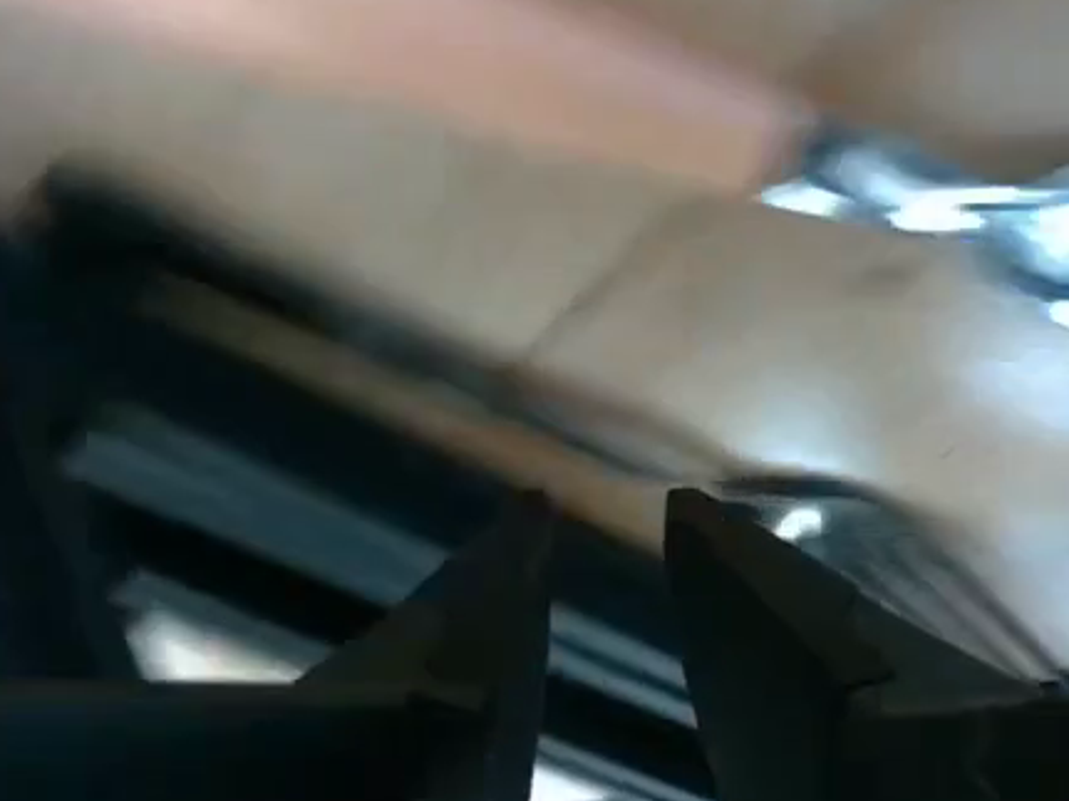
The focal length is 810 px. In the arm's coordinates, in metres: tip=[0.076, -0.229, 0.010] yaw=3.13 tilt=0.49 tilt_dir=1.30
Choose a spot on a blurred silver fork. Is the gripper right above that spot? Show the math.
Blurred silver fork: pixel (1045, 212)
Where the gripper would land: (621, 334)
Gap right in the picture ≈ 0.056 m
Gap up in the picture ≈ 0.029 m
Picture right, in the arm's axes = (cos(yaw), sin(yaw)) = (cos(3.13), sin(3.13)) = (-1.000, 0.012)
Picture up, in the arm's axes = (-sin(yaw), cos(yaw)) = (-0.012, -1.000)
Move = gap right * picture right + gap up * picture up = 0.056 * (-1.000, 0.012) + 0.029 * (-0.012, -1.000) = (-0.056, -0.028) m
New position = tip + move = (0.076, -0.229) + (-0.056, -0.028) = (0.020, -0.257) m
Length of the move = sqrt((-0.056)^2 + (-0.028)^2) = 0.063 m
Lined up (within 0.02 m)? 0.063 >= 0.02, so no
